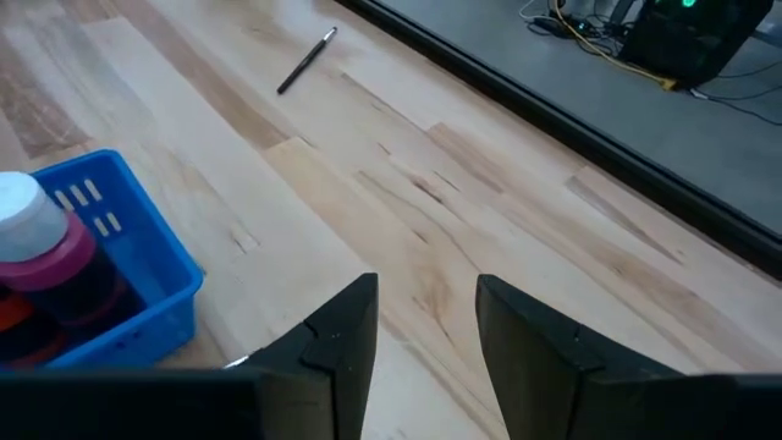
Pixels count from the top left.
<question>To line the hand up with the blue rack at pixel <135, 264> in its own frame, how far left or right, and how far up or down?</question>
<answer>left: 16.5cm, then down: 5.1cm</answer>
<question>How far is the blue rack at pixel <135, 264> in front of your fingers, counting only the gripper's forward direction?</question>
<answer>11.7cm</answer>
